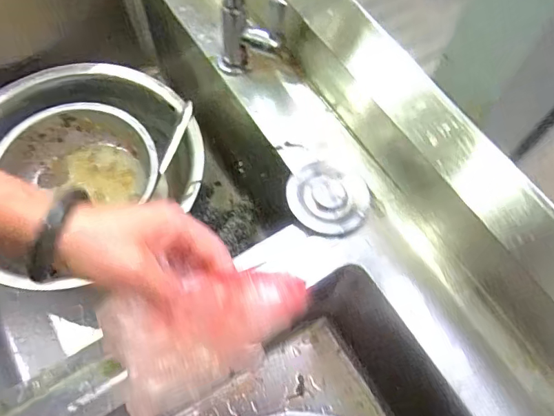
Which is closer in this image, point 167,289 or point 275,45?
point 167,289

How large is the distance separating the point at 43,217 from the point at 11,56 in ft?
1.862

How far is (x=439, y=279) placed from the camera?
466 mm

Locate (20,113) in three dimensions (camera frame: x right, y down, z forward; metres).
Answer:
(-0.423, -0.156, 0.752)

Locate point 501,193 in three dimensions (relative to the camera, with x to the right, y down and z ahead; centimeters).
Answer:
(19.4, -1.2, 39.4)

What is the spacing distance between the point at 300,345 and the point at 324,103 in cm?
35.3

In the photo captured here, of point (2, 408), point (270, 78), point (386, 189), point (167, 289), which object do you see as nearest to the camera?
point (167, 289)

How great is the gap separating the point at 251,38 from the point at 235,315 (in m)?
0.354

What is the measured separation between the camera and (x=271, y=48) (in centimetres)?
51.8

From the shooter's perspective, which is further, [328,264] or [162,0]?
[162,0]

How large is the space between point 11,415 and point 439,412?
1.646ft

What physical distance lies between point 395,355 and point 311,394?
0.435 ft

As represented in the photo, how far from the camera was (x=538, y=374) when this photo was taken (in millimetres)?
419

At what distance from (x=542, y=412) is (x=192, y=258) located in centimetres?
34.4

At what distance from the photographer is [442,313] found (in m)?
0.454

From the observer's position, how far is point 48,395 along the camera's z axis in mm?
397

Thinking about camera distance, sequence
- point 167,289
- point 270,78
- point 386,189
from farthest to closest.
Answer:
point 270,78 → point 386,189 → point 167,289

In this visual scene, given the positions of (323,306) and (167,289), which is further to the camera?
(323,306)

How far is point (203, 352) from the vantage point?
326 mm

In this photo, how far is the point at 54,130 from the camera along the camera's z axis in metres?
0.778

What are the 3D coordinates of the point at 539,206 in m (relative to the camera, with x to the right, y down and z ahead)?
(0.219, -0.001, 0.380)

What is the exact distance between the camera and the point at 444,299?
0.460 meters

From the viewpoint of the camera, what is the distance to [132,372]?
32.9 centimetres
